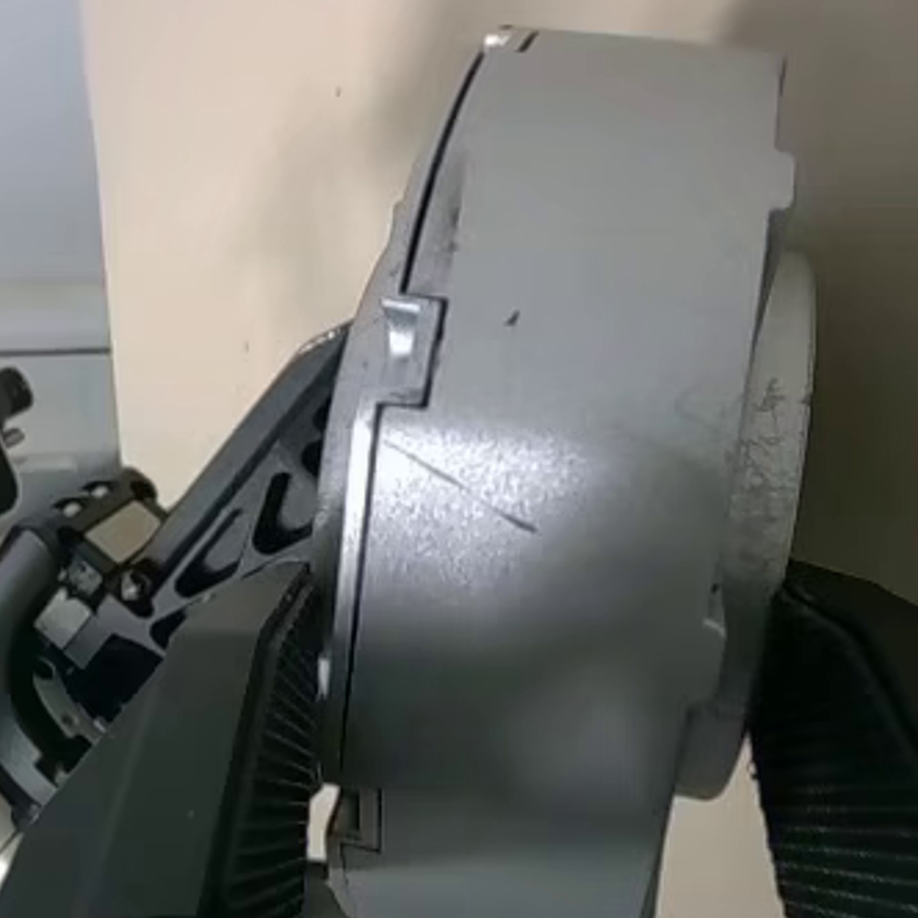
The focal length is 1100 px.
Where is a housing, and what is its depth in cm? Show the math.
Pixel: (562, 499)
Edge pixels: (324, 457), (788, 535)
Span in the image = √((788 − 324)² + (535 − 457)²) = 471 px
Real span ≈ 3.7 cm
Depth = focal length × real span / span in the image = 1100 × 3.7 / 471 = 8.6 cm
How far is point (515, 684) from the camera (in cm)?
8.4
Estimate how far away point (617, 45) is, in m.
0.098
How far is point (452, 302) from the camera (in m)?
0.085
